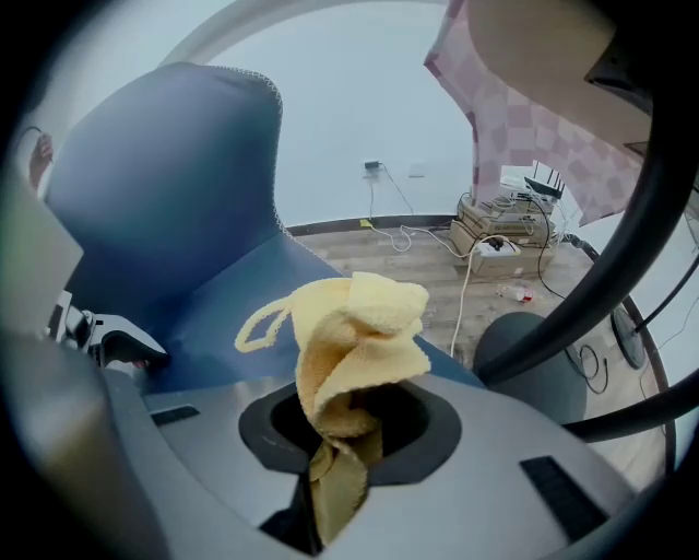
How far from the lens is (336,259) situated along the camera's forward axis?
928 mm

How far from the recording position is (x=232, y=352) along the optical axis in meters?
0.143

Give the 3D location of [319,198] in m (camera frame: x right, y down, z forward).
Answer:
(-0.204, -0.499, 0.951)

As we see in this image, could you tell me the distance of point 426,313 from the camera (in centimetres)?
62.8

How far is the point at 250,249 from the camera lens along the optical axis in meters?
0.258

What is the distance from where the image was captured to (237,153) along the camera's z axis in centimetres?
16.1

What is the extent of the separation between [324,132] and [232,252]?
84.4 centimetres

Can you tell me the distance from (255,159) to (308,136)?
2.578 feet

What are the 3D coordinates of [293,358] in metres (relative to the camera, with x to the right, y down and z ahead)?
(-0.053, 0.071, 0.135)

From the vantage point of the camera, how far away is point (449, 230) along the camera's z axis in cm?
95.9

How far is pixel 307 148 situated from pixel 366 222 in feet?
1.855

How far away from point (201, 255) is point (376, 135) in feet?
3.002

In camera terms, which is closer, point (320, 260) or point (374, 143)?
point (320, 260)

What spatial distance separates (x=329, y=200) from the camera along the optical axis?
0.956 m

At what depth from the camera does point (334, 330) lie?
0.246 feet

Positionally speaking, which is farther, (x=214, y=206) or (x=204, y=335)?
(x=214, y=206)

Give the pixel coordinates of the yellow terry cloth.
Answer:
(355,340)

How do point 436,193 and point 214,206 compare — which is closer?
point 214,206

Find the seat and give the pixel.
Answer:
(261, 286)
